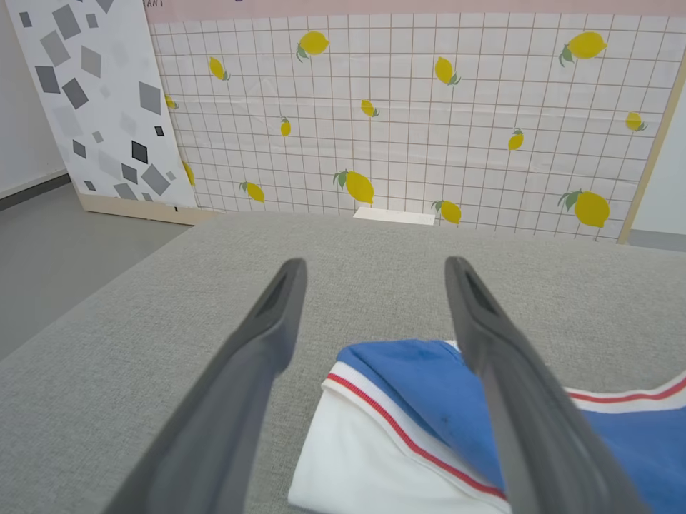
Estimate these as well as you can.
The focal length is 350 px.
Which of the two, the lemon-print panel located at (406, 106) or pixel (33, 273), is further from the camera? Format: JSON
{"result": "pixel (33, 273)"}
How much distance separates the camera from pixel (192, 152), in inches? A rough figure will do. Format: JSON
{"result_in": 43}
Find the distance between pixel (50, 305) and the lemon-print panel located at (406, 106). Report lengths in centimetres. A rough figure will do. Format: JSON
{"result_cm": 104}
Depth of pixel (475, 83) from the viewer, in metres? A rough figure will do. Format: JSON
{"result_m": 0.75}
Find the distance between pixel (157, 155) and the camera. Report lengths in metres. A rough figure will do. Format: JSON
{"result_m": 1.14}
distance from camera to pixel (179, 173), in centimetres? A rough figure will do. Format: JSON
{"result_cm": 115}
